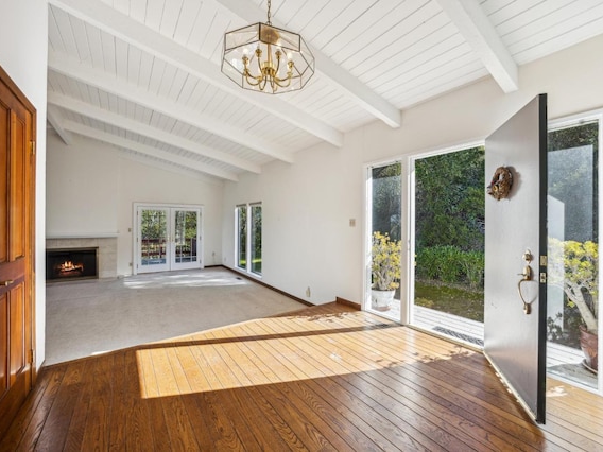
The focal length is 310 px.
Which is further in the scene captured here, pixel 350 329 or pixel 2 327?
pixel 350 329

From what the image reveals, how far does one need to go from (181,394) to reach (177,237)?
7572mm

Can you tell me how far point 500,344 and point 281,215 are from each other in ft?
15.3

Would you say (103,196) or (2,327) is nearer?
(2,327)

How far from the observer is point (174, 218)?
9.24m

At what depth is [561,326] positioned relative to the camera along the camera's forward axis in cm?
239

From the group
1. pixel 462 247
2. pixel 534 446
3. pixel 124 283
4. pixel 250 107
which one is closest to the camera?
pixel 534 446

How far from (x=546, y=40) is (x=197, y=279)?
7.68 m

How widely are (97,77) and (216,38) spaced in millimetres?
1981

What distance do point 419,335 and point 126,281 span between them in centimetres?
697

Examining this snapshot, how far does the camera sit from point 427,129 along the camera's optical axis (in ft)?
11.1

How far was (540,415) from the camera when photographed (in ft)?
5.98

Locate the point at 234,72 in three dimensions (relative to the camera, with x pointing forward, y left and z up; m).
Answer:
(2.45, 0.53, 1.21)

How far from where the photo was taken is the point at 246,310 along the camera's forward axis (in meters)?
5.28

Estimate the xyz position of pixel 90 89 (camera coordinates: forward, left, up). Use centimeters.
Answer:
(459, 303, 197)

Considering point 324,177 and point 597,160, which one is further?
point 324,177

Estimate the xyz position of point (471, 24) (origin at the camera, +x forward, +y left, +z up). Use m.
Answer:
(2.08, -1.18, 1.39)

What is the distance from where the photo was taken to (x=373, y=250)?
4.18 metres

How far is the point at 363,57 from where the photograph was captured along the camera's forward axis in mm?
2849

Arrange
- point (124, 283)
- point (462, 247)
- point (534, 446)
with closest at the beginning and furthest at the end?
point (534, 446) → point (462, 247) → point (124, 283)

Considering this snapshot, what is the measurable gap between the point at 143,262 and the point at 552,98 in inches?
365

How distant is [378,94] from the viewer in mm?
3418

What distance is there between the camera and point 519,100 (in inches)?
102
